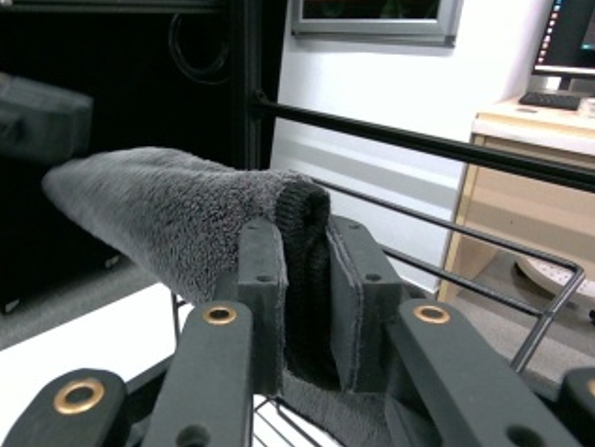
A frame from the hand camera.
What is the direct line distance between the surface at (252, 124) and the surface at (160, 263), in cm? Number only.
141.8
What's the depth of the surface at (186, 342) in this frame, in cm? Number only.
6.0
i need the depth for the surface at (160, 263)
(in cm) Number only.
13.7
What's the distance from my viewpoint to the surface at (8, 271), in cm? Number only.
130.4
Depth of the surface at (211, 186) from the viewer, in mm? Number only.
125
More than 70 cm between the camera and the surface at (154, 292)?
no
